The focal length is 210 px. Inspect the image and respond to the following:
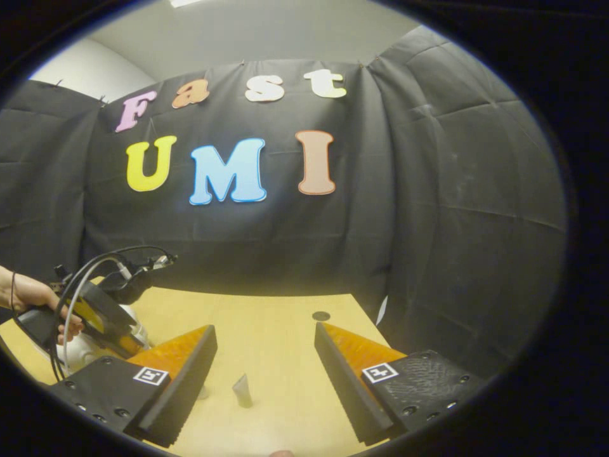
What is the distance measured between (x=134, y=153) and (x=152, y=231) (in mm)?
491

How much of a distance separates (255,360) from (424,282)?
24.15 inches

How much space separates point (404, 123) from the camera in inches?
26.52

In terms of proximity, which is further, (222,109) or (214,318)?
(222,109)

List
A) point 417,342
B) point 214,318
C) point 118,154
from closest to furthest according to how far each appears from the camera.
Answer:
point 214,318 < point 417,342 < point 118,154

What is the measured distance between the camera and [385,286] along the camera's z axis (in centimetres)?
82.2

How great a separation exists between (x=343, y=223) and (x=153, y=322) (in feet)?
2.576

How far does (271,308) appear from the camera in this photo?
576 mm

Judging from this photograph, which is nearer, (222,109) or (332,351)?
(332,351)

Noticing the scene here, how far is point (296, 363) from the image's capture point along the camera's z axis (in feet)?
1.141

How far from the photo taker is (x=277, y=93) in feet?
2.466

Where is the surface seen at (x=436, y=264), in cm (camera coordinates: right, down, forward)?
(46.6, 13.0, 58.1)

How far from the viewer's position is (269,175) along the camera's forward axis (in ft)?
2.538

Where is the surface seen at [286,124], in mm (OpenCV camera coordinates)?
(-56, -505, 766)

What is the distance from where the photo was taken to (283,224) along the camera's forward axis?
79.3 cm

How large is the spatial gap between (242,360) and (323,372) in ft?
0.587

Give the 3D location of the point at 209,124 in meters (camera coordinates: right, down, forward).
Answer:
(-0.403, -0.551, 0.736)

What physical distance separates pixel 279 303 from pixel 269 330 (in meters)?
0.147

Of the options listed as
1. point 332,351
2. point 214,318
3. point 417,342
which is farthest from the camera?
point 417,342

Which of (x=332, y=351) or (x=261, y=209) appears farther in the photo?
(x=261, y=209)

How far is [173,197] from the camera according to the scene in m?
0.738

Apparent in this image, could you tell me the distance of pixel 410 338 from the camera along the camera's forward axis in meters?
0.599

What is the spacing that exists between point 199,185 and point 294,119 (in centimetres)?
52.4
